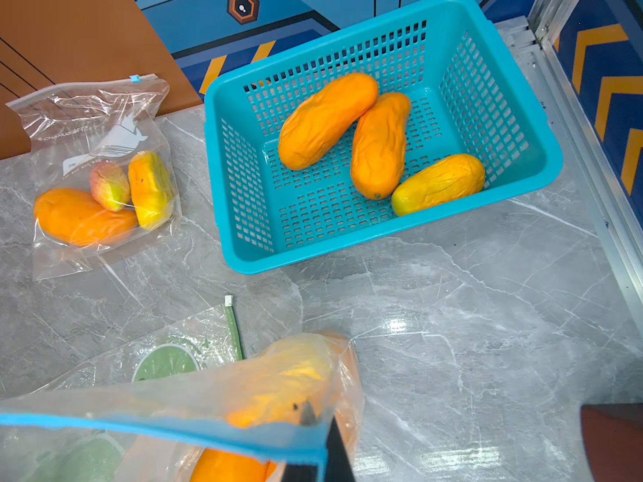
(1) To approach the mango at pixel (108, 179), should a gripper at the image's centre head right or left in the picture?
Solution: left
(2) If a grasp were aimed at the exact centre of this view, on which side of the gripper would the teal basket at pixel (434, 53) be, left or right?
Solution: right
